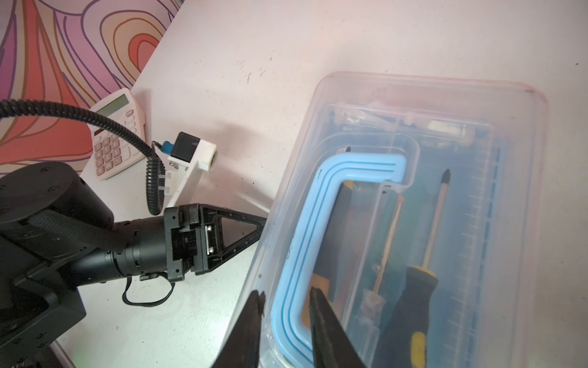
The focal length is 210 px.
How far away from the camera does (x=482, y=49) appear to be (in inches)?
10.26

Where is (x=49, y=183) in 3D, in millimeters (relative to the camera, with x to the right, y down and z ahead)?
(-179, 0, 158)

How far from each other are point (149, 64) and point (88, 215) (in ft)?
1.51

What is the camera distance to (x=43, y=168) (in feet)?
0.55

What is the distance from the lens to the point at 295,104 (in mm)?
323

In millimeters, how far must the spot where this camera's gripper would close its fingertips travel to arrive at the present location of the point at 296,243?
54

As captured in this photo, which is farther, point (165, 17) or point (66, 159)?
point (165, 17)

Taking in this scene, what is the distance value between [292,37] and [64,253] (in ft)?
1.35

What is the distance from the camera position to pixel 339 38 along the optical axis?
1.108ft

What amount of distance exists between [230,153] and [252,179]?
6.2 cm

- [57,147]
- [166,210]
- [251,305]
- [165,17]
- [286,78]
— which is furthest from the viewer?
[165,17]

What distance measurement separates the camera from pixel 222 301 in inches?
10.28

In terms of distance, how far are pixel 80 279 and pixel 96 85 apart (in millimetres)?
472

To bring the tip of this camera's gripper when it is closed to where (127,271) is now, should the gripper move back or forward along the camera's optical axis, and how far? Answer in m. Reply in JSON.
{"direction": "forward", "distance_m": 0.112}

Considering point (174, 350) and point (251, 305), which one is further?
point (174, 350)

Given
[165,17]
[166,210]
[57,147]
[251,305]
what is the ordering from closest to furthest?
[251,305] < [166,210] < [57,147] < [165,17]

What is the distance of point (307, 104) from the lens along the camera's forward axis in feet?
1.04

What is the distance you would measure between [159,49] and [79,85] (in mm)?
186

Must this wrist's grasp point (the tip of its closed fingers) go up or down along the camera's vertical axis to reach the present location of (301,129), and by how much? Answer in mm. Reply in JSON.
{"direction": "up", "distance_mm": 124}

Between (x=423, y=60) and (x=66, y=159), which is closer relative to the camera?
(x=423, y=60)

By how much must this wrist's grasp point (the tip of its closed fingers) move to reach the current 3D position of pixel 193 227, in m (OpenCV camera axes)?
(-0.087, -0.009, 0.111)

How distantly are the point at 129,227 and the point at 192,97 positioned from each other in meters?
0.28

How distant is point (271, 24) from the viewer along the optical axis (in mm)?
401

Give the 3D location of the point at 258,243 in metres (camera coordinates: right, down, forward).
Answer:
(-0.031, 0.073, 0.270)

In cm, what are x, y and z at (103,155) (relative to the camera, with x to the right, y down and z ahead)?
(-35.1, -5.1, 40.5)

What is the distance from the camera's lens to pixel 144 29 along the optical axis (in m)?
0.53

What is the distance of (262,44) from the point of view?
0.39m
